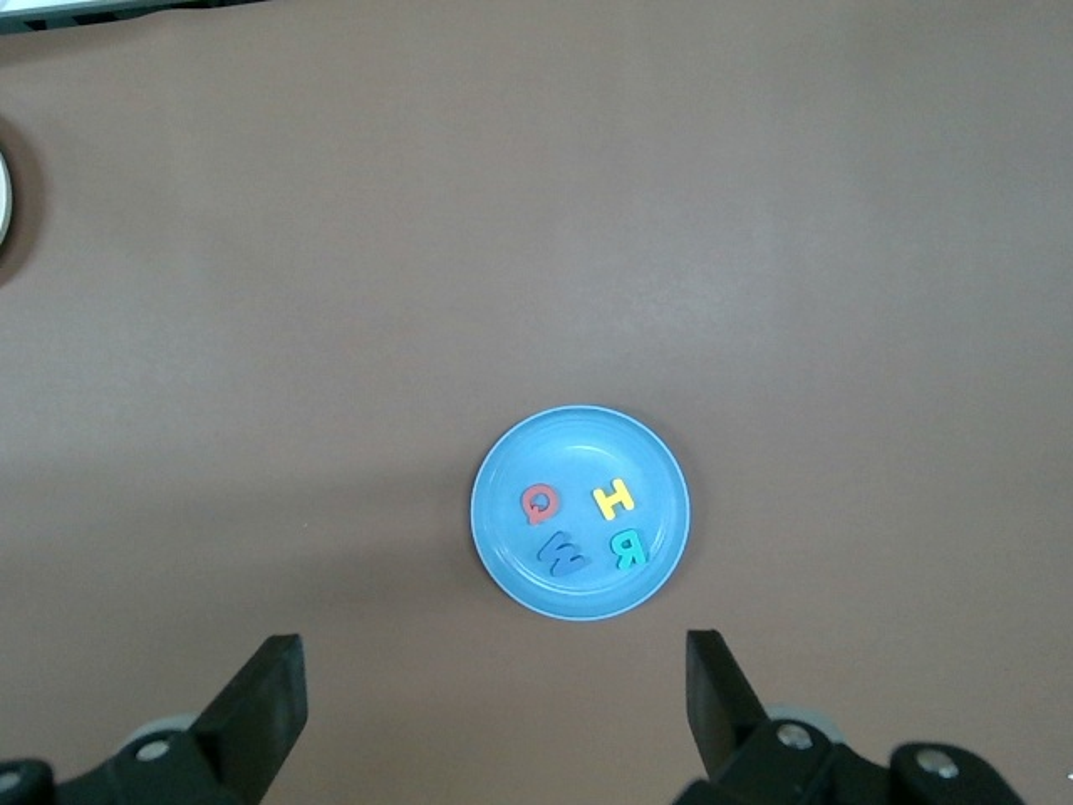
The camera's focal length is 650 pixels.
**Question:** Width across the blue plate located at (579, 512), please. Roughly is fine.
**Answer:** Approximately 19 centimetres.

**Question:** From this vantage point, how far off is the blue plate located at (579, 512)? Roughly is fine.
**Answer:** About 60 centimetres.

